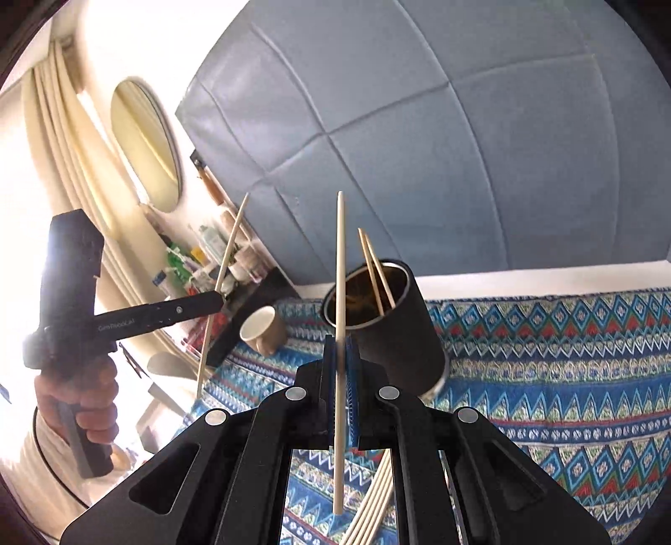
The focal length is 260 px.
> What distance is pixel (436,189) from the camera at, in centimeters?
33.4
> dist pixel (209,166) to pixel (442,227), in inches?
22.5
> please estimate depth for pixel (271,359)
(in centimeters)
52.4
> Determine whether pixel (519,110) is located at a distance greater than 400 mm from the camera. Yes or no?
no
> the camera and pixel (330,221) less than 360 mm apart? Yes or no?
no
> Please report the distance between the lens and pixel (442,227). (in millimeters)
375
